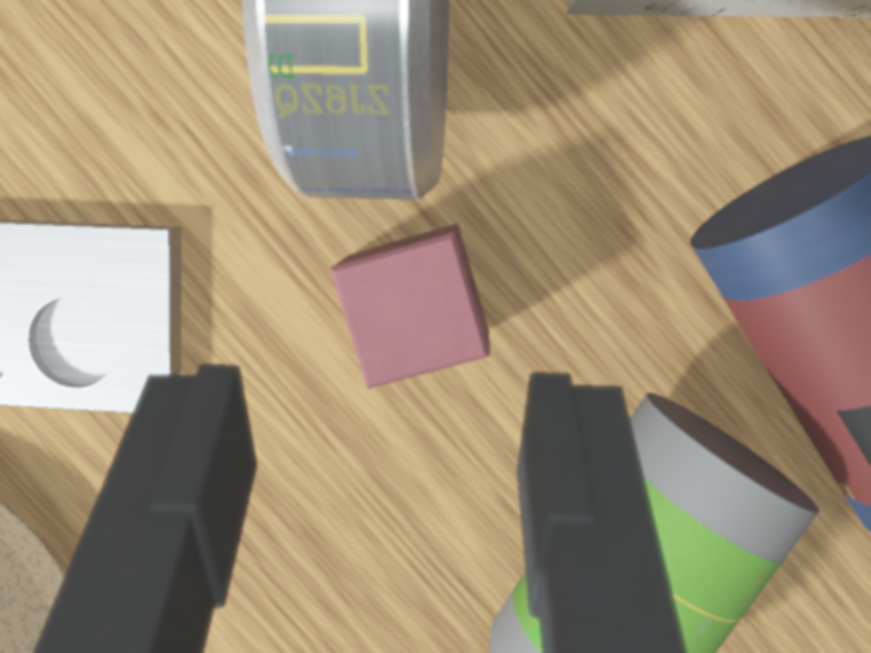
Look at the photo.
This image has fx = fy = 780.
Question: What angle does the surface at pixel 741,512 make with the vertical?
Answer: 89 degrees

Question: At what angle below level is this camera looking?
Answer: 78 degrees

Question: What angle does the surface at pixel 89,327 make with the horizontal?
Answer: 0 degrees

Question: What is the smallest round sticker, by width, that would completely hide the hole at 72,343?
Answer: 1.1 inches

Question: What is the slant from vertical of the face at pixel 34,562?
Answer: 67 degrees

